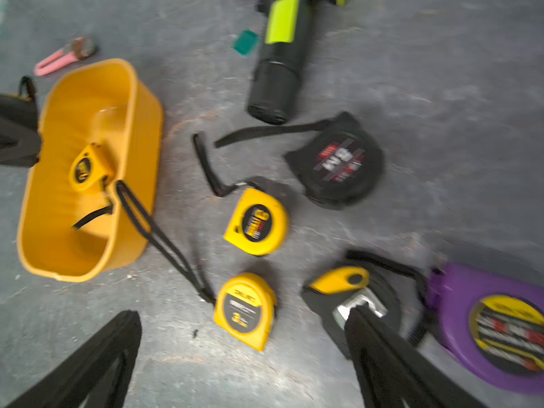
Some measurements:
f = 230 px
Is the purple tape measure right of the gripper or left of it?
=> Right.
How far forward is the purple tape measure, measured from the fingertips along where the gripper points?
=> 0.038 m.
